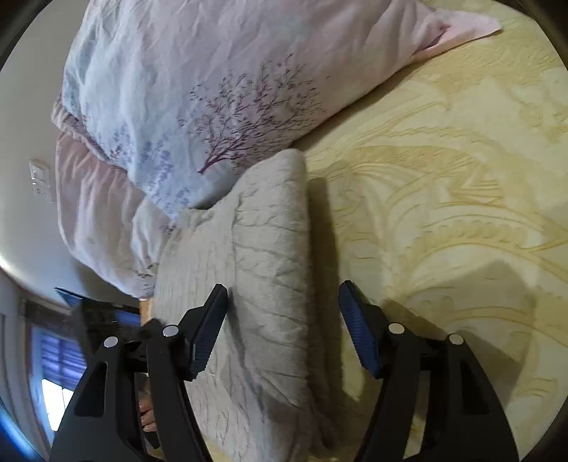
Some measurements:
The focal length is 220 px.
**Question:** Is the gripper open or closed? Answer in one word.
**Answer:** Open

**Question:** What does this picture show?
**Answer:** A black gripper is over a bed with a yellow patterned cover, where a crumpled greyish-white cloth lies beside pale pillows with a floral print.

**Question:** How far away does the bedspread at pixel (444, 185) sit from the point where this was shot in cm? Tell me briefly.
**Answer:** Roughly 8.9 cm from the viewpoint.

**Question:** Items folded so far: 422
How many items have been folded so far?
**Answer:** So far, 422 items have been folded.

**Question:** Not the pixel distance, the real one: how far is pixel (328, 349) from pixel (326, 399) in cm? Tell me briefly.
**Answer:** Around 3.1 cm, point to point.

